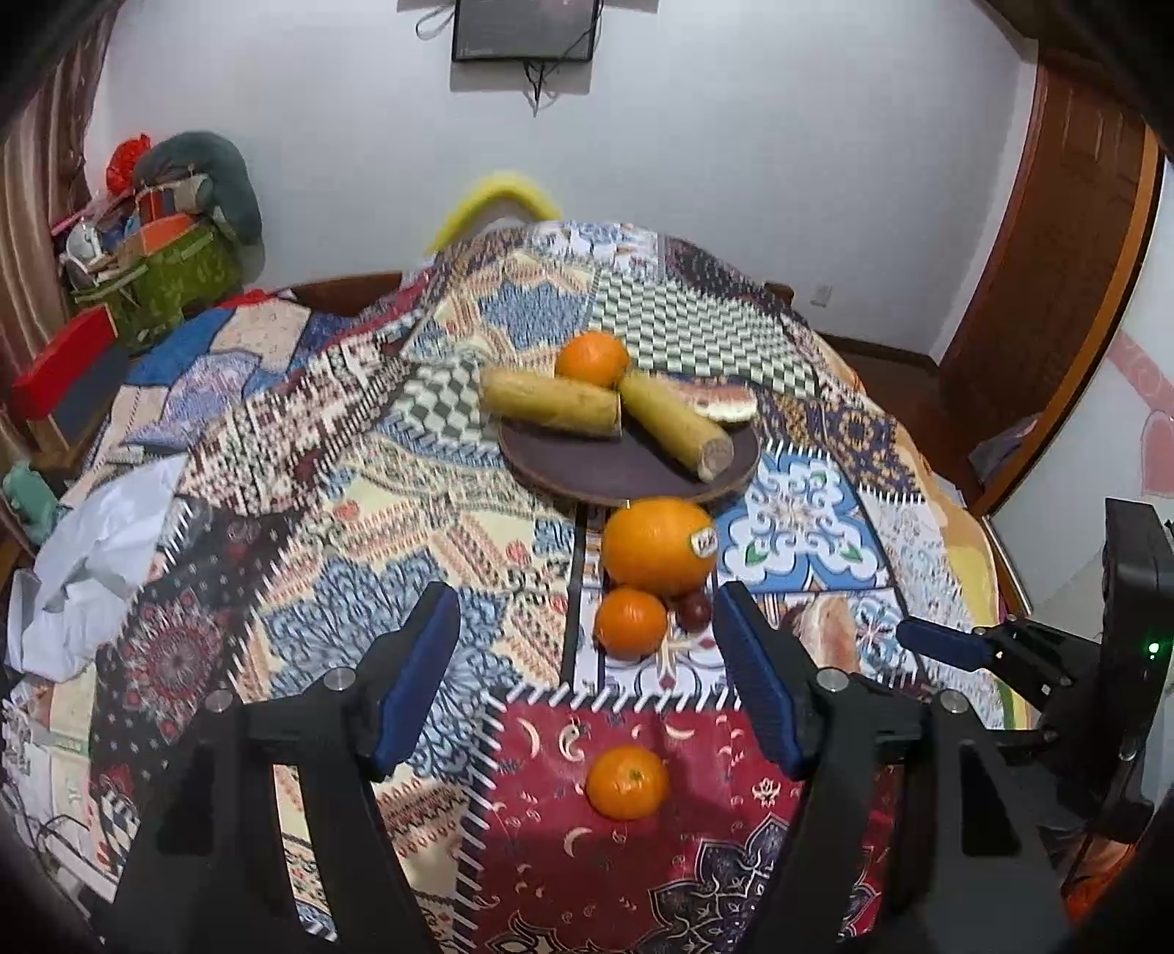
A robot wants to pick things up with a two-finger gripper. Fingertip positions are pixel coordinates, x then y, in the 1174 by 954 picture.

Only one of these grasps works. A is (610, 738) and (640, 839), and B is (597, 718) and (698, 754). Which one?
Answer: A

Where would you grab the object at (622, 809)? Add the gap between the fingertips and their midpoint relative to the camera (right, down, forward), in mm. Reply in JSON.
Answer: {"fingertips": [[572, 754], [678, 818]], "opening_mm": 55, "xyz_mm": [15, 133, 156]}

